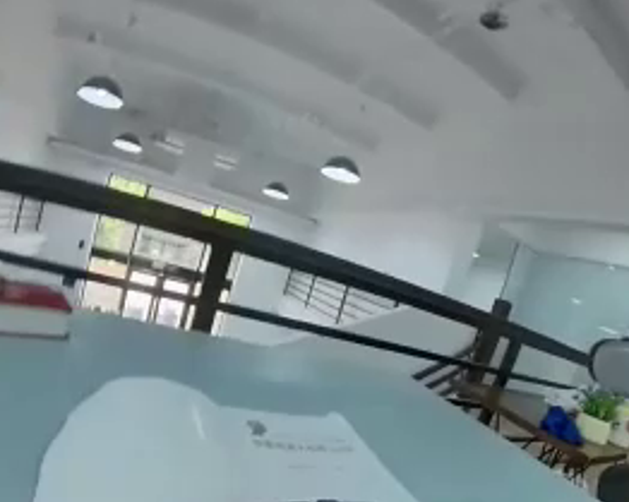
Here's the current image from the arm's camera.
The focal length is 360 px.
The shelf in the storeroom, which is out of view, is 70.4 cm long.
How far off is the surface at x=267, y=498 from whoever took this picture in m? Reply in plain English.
The distance from the camera to the surface at x=267, y=498 is 0.265 m.
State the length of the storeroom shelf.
70.4 cm
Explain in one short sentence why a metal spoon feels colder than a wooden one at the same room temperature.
Metal conducts heat away from your hand faster than wood does.
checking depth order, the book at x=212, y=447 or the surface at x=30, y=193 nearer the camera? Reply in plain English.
Of the book at x=212, y=447 and the surface at x=30, y=193, nearest the camera position is the book at x=212, y=447.
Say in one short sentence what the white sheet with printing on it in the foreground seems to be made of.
It seems to be made of paper.
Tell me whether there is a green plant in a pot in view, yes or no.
Yes, there is.
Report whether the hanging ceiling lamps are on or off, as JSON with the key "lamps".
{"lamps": "on"}
